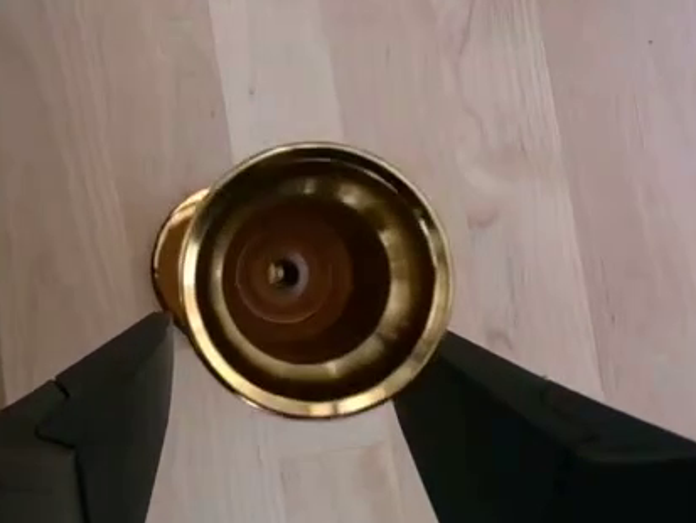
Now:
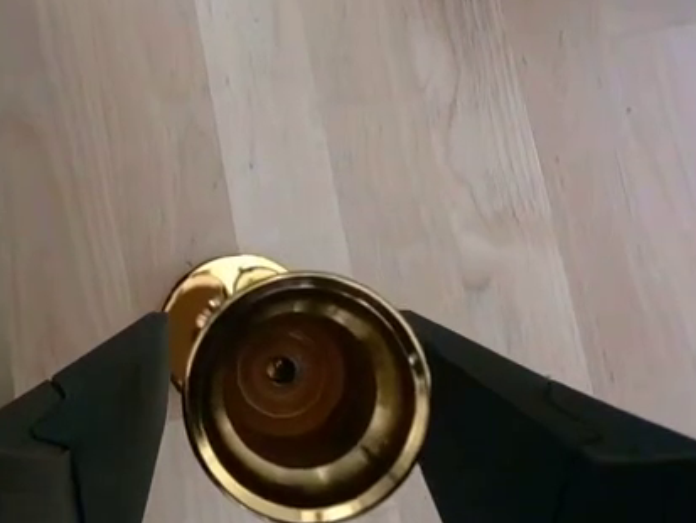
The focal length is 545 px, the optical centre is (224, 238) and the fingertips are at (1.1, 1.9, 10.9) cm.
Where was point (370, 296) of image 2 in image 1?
[384, 168]
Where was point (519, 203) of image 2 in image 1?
[529, 137]
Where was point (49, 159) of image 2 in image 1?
[37, 78]
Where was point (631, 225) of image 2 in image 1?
[642, 162]
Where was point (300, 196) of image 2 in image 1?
[302, 125]
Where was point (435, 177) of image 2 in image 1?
[443, 108]
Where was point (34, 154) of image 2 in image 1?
[21, 75]
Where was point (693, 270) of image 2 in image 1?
out of view
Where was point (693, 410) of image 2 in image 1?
[695, 355]
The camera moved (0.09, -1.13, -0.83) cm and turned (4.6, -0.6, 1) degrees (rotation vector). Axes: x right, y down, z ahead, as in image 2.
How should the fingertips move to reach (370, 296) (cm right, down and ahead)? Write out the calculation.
Same point in image 1: (384, 168)
Lens distortion: small
With the camera's turn undone = (384, 168) rotated by (-4.6, 0.6, -1) degrees = (388, 209)
Disparity in y = 209 - 296 = -87 px
Pixels from centre = 209 - 238 = -29 px
Depth = (focal length × move down - pixels from centre × move ahead) / disparity = (545 × (-1.13) - (-29) × (-0.83)) / (-87) = (-615.85 - 24.07) / (-87) = -639.92 / (-87) = 7.4 cm
Right of the camera = (x - centre x) × depth / focal length = (370 - 224) × 7.4 / 545 = 2.0 cm
Down from the camera = (y - centre y) × depth / focal length = (296 - 238) × 7.4 / 545 = 0.8 cm
From the fingertips = (right, down, depth) - fingertips = (2.0, 0.8, 7.4) - (1.1, 1.9, 10.9) = (0.9, -1.1, -3.5) cm
Would closing now pinch that exact spot? no
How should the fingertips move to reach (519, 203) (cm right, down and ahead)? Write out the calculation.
Same point in image 1: (529, 137)
Lens distortion: small
With the camera's turn undone = (529, 137) rotated by (-4.6, 0.6, -1) degrees = (531, 176)
Disparity in y = 176 - 203 = -27 px
Pixels from centre = 176 - 238 = -62 px
Depth = (focal length × move down - pixels from centre × move ahead) / disparity = (545 × (-1.13) - (-62) × (-0.83)) / (-27) = (-615.85 - 51.46) / (-27) = -667.31 / (-27) = 24.7 cm
Right of the camera = (x - centre x) × depth / focal length = (519 - 224) × 24.7 / 545 = 13.4 cm
Down from the camera = (y - centre y) × depth / focal length = (203 - 238) × 24.7 / 545 = -1.6 cm
From the fingertips = (right, down, depth) - fingertips = (13.4, -1.6, 24.7) - (1.1, 1.9, 10.9) = (12.3, -3.5, 13.8) cm
Would closing now pinch that exact spot? no
